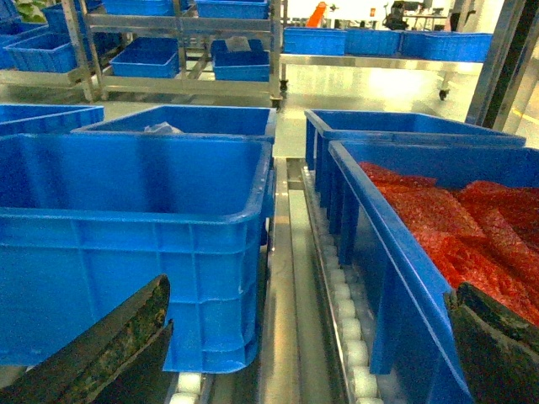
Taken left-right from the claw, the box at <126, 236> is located 5 inches left.
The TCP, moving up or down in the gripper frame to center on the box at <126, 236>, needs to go 3 inches down.
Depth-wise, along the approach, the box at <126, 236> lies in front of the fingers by 6 inches.
